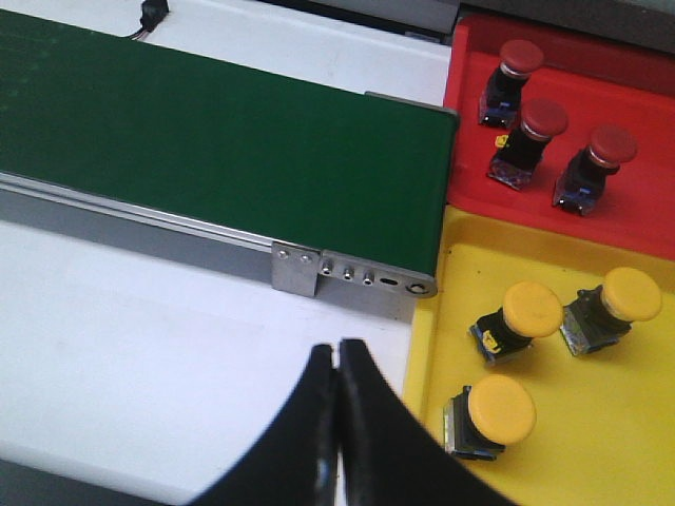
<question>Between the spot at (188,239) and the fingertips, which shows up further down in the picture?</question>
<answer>The fingertips</answer>
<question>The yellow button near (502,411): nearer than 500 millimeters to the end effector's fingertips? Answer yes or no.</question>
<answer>Yes</answer>
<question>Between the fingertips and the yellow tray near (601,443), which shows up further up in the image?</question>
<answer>The fingertips</answer>
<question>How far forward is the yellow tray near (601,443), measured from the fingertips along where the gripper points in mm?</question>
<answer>About 192 millimeters</answer>
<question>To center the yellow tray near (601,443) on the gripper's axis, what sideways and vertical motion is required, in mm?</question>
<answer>Right: 180 millimeters and down: 186 millimeters</answer>
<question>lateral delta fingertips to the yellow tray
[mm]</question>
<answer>Right: 180 millimeters</answer>
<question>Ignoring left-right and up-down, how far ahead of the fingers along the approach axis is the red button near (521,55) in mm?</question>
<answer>About 380 millimeters</answer>
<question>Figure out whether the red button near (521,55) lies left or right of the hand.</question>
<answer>Right</answer>
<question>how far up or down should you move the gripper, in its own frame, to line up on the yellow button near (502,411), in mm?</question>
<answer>Down: 120 millimeters</answer>
